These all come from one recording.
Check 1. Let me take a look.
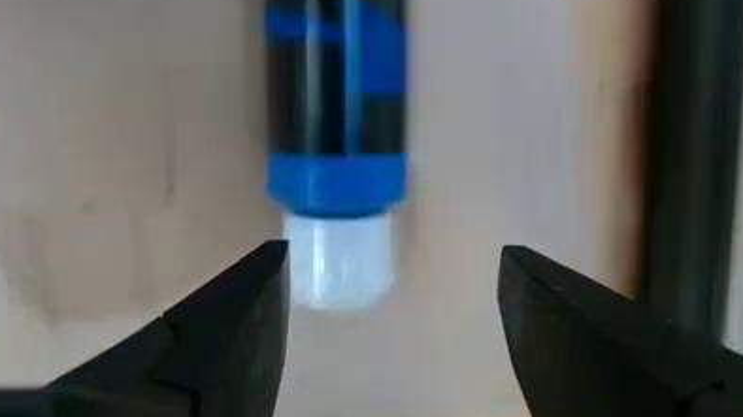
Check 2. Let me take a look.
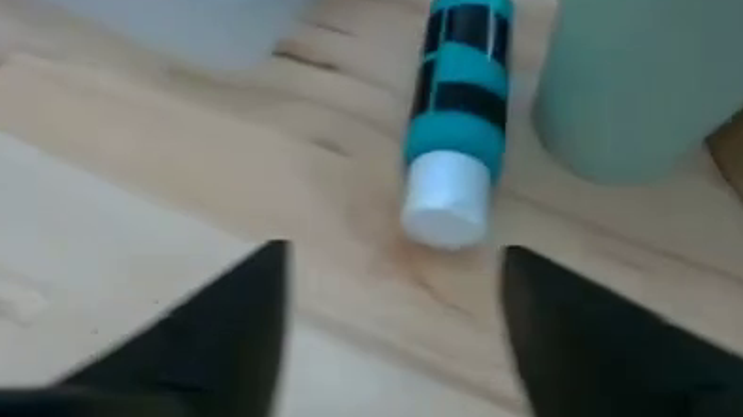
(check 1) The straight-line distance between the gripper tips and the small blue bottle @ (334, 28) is 5.1cm.
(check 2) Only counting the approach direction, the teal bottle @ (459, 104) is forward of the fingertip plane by 9.8cm.
